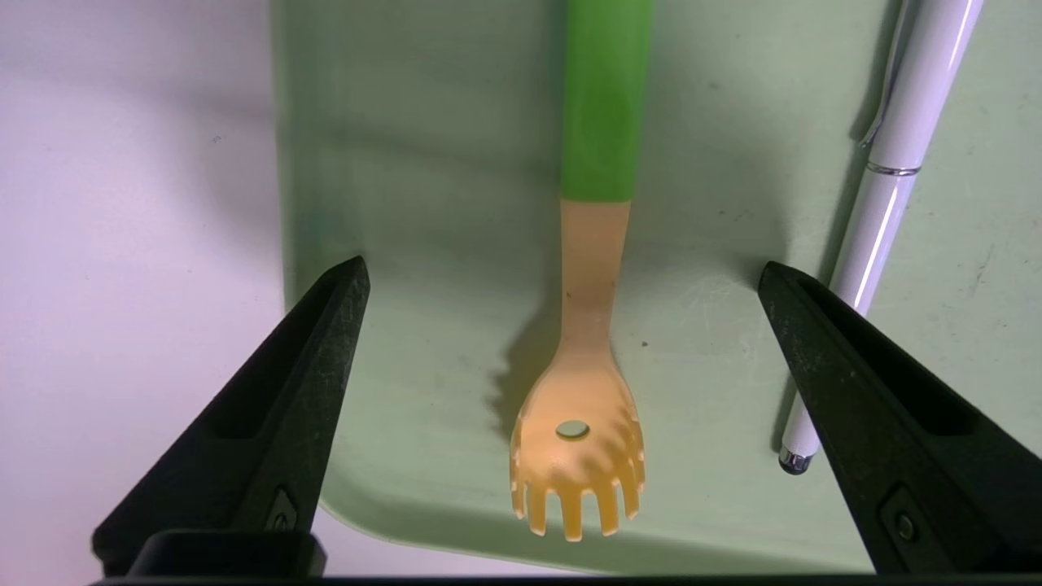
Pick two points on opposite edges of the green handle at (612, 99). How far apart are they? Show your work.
True span: about 1.4 cm
Edge pixels: (565, 98), (642, 101)
Apparent span = sqrt((642 - 565)^2 + (101 - 98)^2) = 77 px
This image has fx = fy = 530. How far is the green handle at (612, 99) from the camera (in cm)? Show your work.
Depth = focal length * true span / apparent span = 530 * 1.4 / 77 = 9.6 cm
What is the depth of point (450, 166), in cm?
11.4
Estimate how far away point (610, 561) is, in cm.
18.0
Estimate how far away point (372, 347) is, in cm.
14.2
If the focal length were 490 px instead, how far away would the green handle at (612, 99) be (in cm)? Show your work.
Depth = focal length * true span / apparent span = 490 * 1.4 / 77 = 8.9 cm
